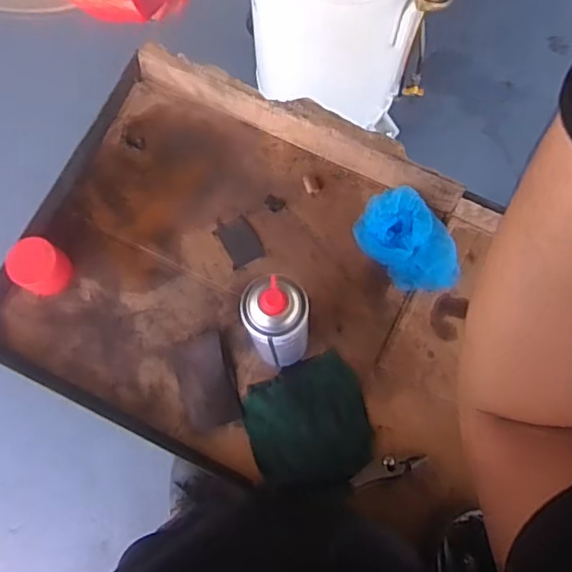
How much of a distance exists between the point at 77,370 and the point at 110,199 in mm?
234

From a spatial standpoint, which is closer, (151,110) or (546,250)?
(546,250)

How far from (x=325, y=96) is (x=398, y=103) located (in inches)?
10.08

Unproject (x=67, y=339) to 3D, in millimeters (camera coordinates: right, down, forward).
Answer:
(-283, 69, 768)

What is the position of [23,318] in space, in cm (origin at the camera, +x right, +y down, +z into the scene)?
(-34.2, 4.2, 77.3)

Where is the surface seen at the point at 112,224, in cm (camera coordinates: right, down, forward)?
(-23.6, -8.4, 80.6)

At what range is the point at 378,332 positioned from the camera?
0.749 m

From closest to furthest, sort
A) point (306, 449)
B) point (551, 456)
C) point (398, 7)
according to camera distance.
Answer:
point (551, 456) < point (306, 449) < point (398, 7)

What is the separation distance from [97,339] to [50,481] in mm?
982

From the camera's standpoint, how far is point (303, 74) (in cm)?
146.6

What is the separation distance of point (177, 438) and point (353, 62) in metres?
0.988

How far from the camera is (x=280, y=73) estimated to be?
149.9 cm

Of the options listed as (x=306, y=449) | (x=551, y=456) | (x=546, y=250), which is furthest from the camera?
(x=306, y=449)

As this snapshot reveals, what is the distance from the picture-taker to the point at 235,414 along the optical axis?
0.731 metres

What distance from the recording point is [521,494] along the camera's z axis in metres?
0.321

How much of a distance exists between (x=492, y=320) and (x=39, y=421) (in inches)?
62.80

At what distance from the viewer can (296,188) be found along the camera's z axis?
805 mm

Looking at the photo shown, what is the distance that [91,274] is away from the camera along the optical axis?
78.5 cm

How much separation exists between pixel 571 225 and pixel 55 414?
1.637m

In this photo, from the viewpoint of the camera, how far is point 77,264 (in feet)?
2.585

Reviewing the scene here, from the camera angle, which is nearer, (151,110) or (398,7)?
(151,110)

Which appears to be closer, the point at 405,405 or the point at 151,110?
the point at 405,405

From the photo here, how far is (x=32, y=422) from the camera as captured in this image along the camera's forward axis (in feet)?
5.361
